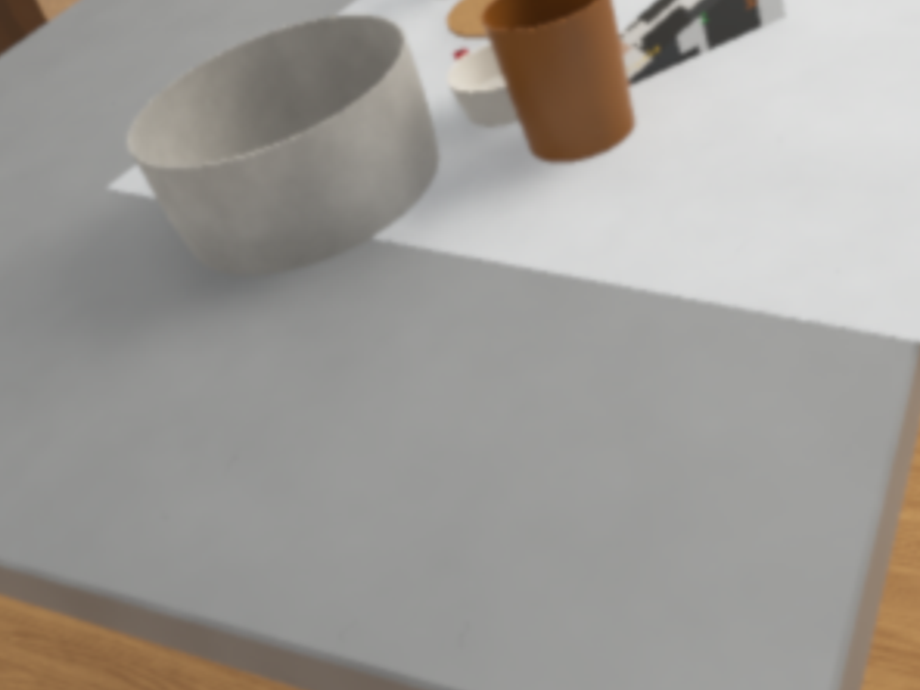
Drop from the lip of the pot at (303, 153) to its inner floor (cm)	7cm
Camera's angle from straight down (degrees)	53 degrees
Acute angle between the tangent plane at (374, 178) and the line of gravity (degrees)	4 degrees
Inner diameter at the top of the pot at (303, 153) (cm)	16cm
